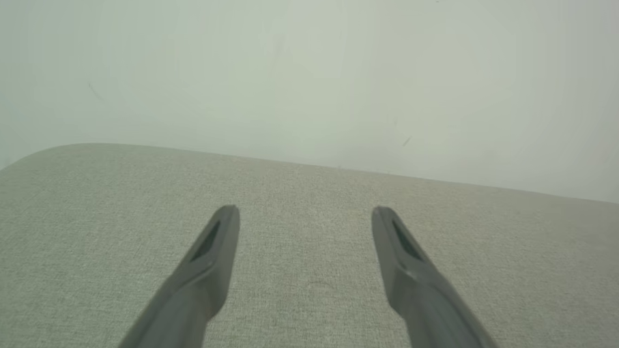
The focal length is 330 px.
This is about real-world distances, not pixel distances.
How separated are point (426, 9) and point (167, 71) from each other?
45.4cm

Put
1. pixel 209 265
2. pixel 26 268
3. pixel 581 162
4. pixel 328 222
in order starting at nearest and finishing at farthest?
pixel 209 265 → pixel 26 268 → pixel 328 222 → pixel 581 162

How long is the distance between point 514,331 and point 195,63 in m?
0.585

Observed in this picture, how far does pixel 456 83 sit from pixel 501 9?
131mm

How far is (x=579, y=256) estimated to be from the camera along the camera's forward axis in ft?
1.157

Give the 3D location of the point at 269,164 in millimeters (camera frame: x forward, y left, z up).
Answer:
(449, 53, 12)

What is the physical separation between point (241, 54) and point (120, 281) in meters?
0.458

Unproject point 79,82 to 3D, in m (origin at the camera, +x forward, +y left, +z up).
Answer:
(0.581, 0.412, 0.166)

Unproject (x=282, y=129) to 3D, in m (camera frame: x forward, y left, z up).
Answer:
(0.647, 0.051, 0.085)

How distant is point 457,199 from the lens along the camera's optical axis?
434 mm

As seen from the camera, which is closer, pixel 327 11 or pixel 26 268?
pixel 26 268

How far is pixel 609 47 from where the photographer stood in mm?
620

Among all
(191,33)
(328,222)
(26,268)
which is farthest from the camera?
(191,33)

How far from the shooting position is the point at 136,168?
386 mm

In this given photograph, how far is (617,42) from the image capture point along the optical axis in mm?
618

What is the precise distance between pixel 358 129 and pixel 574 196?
530 mm

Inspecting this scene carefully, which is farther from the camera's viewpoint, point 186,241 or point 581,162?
point 581,162

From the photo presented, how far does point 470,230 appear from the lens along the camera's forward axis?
1.183 feet

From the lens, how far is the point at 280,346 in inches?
7.99

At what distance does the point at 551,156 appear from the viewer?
705mm

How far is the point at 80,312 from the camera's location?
7.98 inches

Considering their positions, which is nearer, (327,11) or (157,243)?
(157,243)

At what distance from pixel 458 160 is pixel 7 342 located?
0.728 meters
